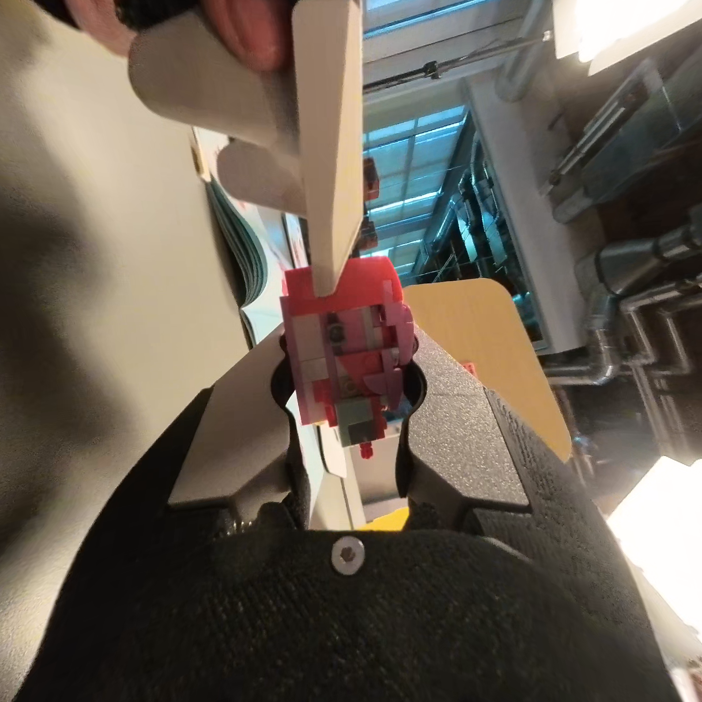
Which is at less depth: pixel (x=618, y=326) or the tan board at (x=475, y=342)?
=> The tan board at (x=475, y=342) is closest.
